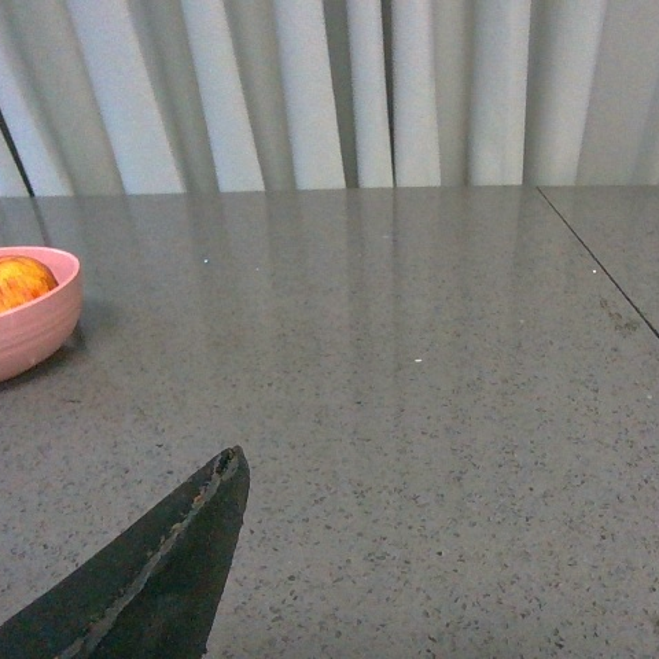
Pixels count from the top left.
what sideways move puts the gripper in line with the bowl at column 17, row 330?
a: right by 23.7 cm b: left by 23.7 cm
=> b
After going 47 cm forward, am I still short of the bowl at column 17, row 330?
a: Yes b: No
=> b
Need to know: does aligning with the apple at column 7, row 286 require a leftward move of the jaws?
a: No b: Yes
=> b
Given the gripper's current pointing direction, how far ahead of the fingertips is the apple at column 7, row 286?
a: 9.4 cm b: 5.9 cm c: 23.7 cm d: 14.9 cm
=> c
